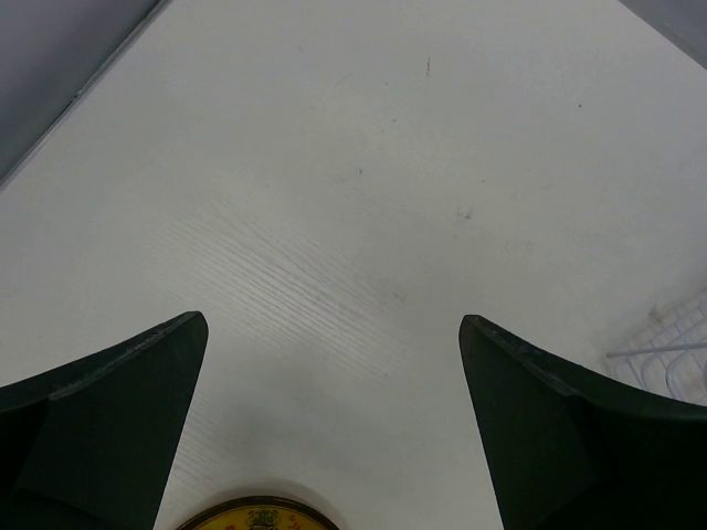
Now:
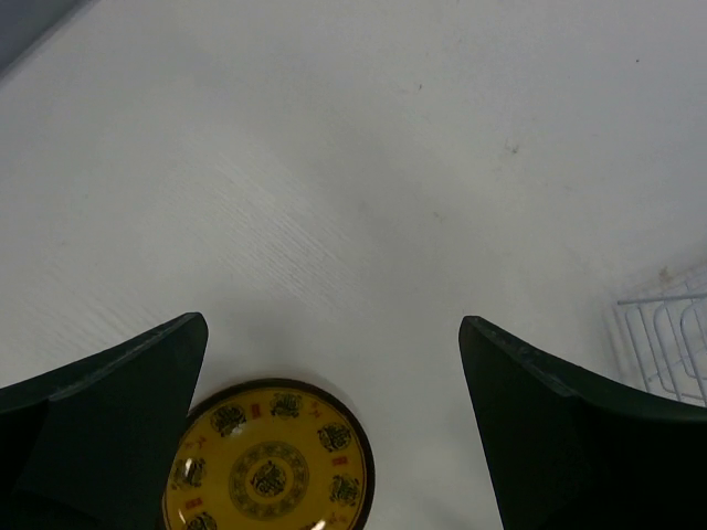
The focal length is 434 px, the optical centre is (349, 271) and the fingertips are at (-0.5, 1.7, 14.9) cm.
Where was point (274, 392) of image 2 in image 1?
[251, 510]
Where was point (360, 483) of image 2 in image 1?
out of view
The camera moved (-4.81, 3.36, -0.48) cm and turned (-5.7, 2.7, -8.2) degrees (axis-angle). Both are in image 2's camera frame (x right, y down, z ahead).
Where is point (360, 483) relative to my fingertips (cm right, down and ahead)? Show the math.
In image 1: out of view, so can't triangulate
Estimated depth ≈ 30.9 cm
Right of the camera = (x - centre x) * depth / focal length = (360 - 349) * 30.9 / 434 = 0.8 cm
Down from the camera = (y - centre y) * depth / focal length = (483 - 271) * 30.9 / 434 = 15.1 cm
From the fingertips = (right, down, depth) - fingertips = (0.8, 15.1, 30.9) - (-0.5, 1.7, 14.9) = (1.3, 13.4, 16.0) cm
Would the fingertips close on that exact spot? no
